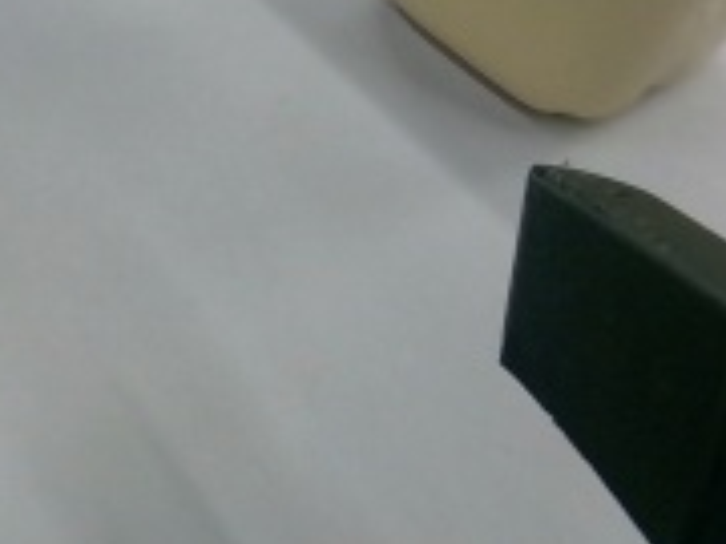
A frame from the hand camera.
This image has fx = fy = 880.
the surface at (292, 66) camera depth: 0.245 meters.
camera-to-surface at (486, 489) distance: 0.184 meters.
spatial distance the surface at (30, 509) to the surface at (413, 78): 0.157 meters.
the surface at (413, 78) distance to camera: 0.252 meters.
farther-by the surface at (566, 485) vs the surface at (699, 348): 0.104 meters.
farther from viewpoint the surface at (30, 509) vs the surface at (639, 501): The surface at (30, 509).
